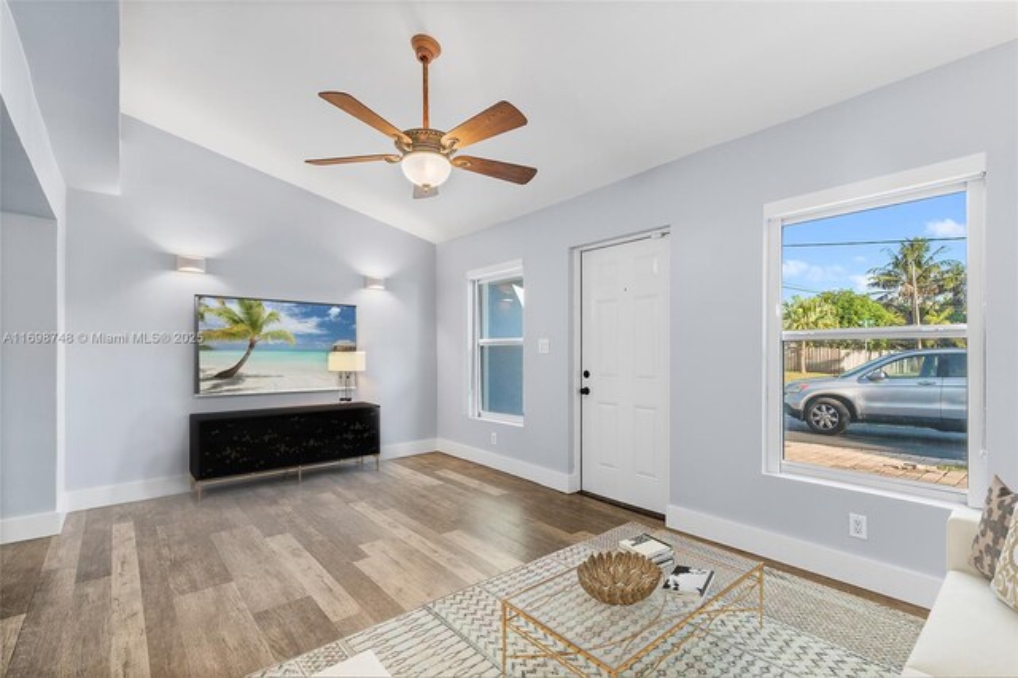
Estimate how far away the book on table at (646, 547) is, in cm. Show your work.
Endpoints: (622, 539), (671, 560)
Real size ≈ 22.0 cm
Apparent size = √((671 − 622)² + (560 − 539)²) = 53 px
Focal length ≈ 480 px
Depth = focal length × real size / apparent size = 480 × 22.0 / 53 = 199.2 cm
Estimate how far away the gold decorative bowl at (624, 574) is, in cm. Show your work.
Endpoints: (576, 576), (662, 576)
Real size ≈ 30.6 cm
Apparent size = 662 − 576 = 86 px
Depth = focal length × real size / apparent size = 480 × 30.6 / 86 = 170.8 cm
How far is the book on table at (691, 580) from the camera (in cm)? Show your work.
Endpoints: (666, 577), (710, 584)
Real size ≈ 16.4 cm
Apparent size = √((710 − 666)² + (584 − 577)²) = 45 px
Depth = focal length × real size / apparent size = 480 × 16.4 / 45 = 174.9 cm
